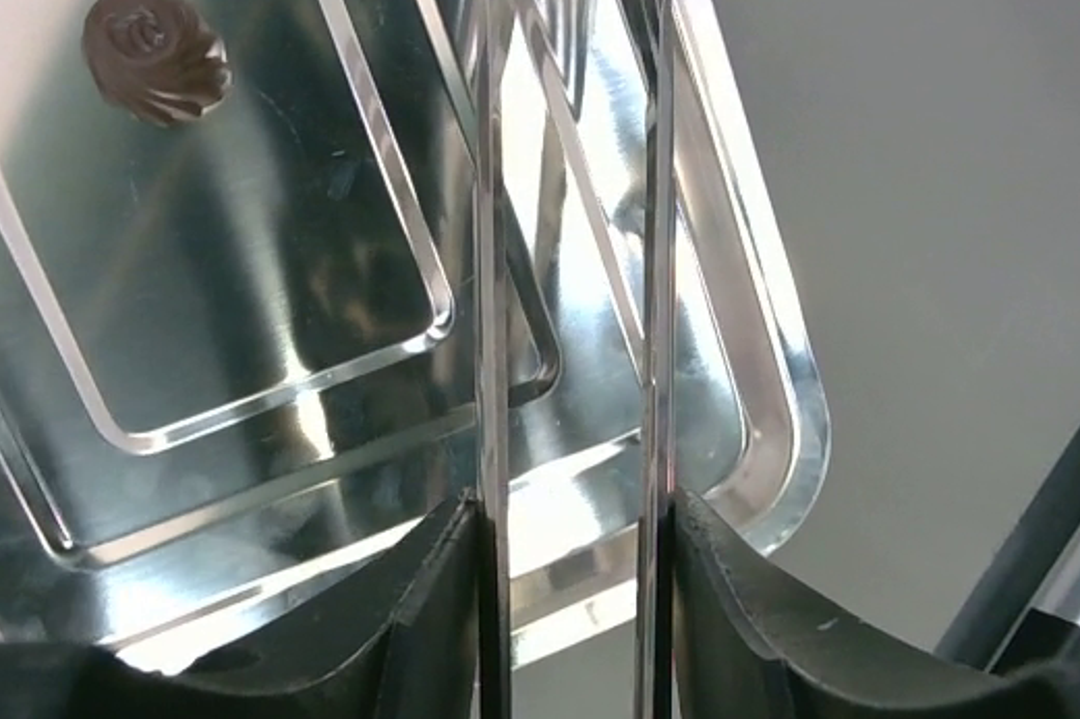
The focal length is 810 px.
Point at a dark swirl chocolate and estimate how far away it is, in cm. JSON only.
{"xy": [156, 59], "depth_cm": 17.0}
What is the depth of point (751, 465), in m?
0.22
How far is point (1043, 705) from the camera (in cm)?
3.3
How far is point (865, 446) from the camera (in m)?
0.23
